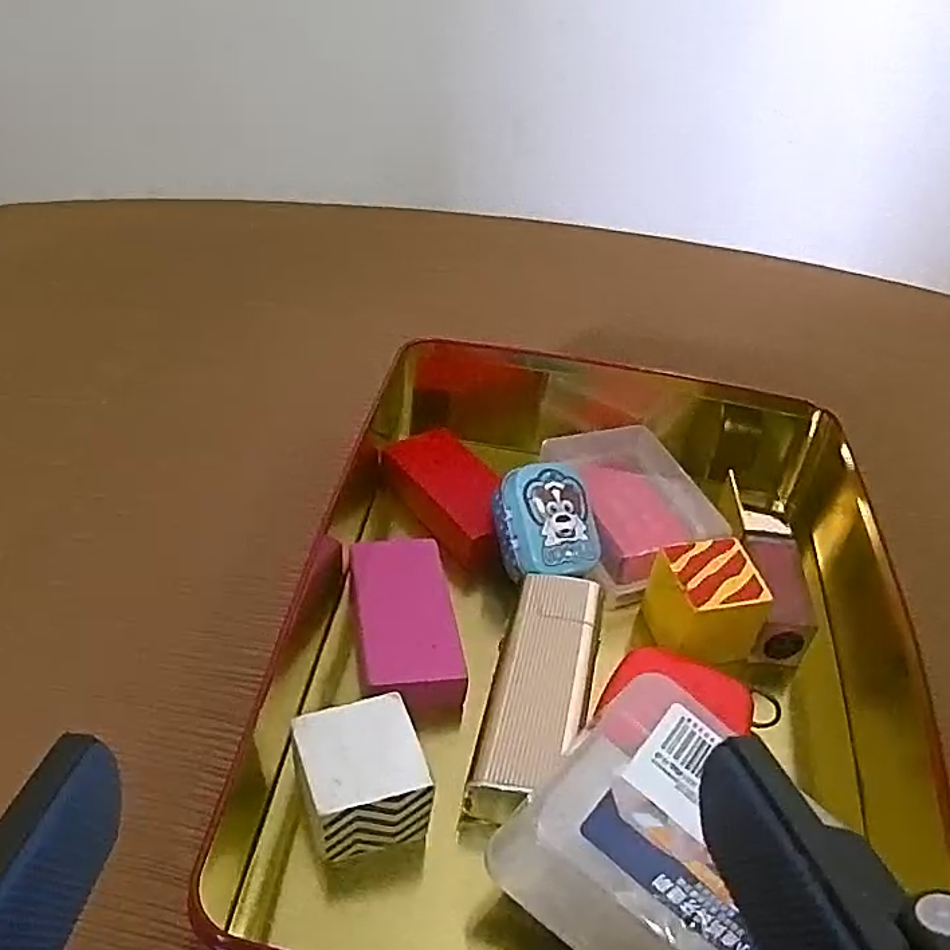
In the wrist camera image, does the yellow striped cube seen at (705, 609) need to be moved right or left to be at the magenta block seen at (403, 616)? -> left
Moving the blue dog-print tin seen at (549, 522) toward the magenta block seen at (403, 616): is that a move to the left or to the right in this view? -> left
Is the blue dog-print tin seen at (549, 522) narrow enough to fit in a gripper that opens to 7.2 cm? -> yes
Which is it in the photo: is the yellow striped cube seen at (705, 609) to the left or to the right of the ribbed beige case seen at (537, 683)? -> right
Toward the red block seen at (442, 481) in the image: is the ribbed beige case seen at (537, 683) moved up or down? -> up
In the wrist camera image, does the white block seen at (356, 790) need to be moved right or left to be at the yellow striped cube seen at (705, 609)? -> right
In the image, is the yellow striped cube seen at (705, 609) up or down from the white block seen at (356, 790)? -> up
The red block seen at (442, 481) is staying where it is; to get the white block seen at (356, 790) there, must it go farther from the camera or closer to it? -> farther
